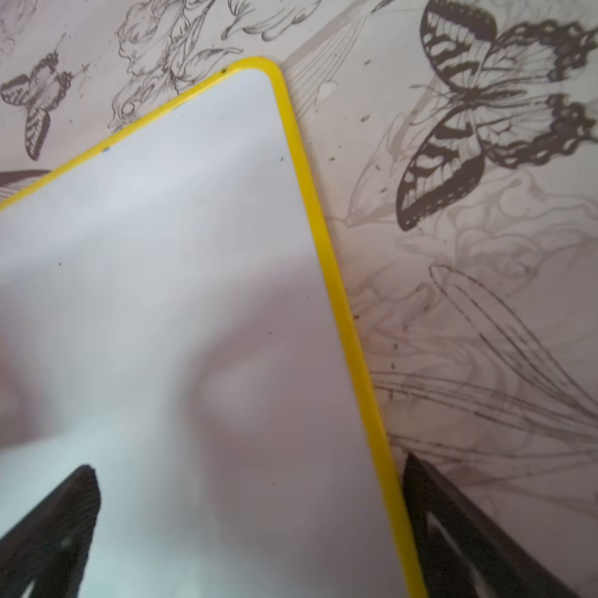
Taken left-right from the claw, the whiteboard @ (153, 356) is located 42 millimeters to the left.
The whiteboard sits 144 millimeters from the camera.
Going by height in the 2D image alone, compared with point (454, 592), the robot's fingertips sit higher.
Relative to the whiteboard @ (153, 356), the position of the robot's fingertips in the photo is lower.
